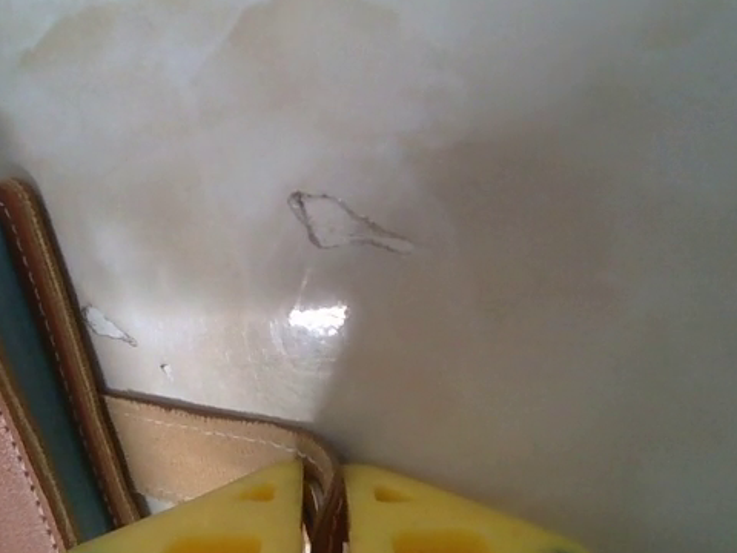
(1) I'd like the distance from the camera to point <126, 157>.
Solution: 8.6 centimeters.
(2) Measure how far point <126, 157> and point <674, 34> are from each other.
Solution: 7.0 centimeters.
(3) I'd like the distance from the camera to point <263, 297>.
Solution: 8.5 centimeters.
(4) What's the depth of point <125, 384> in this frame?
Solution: 10.6 centimeters.
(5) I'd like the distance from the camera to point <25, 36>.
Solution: 8.5 centimeters.
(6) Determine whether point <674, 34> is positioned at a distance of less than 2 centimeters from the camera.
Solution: No.
